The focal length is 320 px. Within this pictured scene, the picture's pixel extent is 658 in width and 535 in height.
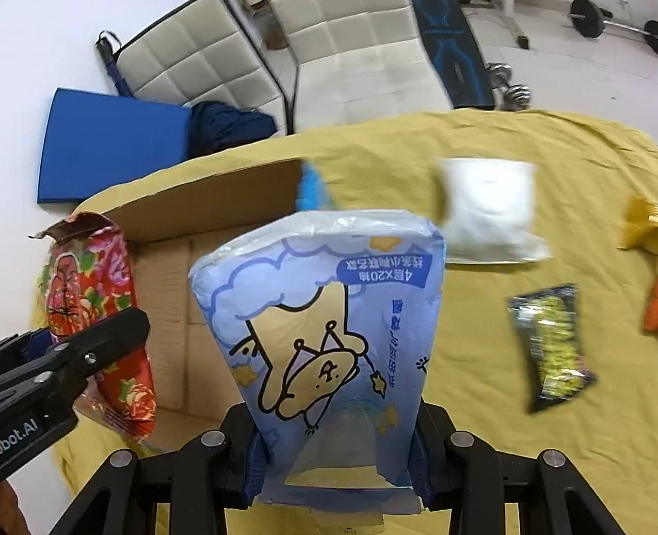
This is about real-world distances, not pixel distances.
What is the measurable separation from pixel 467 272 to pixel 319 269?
0.256 metres

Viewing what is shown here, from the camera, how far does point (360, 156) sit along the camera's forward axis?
33.6 centimetres

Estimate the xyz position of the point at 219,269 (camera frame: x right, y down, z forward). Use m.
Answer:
(-0.024, 0.000, 0.066)

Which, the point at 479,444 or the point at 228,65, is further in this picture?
the point at 228,65

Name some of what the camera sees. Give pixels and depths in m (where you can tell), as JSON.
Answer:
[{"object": "red pack", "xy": [91, 302], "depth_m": 0.119}, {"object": "yellow cloth", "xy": [597, 437]}, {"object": "yellow packet", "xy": [646, 225]}, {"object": "box", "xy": [194, 308]}, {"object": "black-and-yellow packet", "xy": [553, 344], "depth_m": 0.242}, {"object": "cartoon bear", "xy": [323, 339], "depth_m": 0.073}]

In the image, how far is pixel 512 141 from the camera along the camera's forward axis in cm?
29.8

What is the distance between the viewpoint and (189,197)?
0.297 meters

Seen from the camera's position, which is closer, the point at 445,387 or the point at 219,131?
the point at 445,387

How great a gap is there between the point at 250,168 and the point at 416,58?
758mm

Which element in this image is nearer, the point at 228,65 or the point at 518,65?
the point at 228,65

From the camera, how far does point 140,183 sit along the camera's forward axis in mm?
457

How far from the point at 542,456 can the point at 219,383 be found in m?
0.332

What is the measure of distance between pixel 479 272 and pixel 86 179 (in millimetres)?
760

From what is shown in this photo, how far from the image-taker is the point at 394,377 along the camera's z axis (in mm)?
76

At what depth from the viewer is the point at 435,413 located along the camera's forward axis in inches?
3.41

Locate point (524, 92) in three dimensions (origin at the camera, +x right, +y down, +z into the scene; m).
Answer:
(0.741, -0.698, 0.926)

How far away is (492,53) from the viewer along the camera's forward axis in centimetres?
112.8

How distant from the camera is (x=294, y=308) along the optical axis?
2.76 inches
